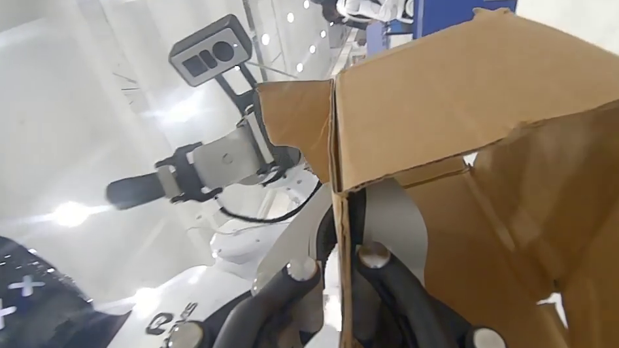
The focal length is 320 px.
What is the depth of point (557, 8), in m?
0.406
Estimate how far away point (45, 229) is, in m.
3.089
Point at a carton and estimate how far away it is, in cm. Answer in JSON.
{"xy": [599, 188], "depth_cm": 11.0}
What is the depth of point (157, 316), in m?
0.392
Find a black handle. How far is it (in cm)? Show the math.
Position in the image: (126, 193)
Edges: (107, 199), (160, 183)
Span in the image = sqrt((160 - 107)^2 + (199 - 183)^2) = 55 px
Real span ≈ 3.8 cm
Distance = focal length * real span / span in the image = 320 * 3.8 / 55 = 22.1 cm
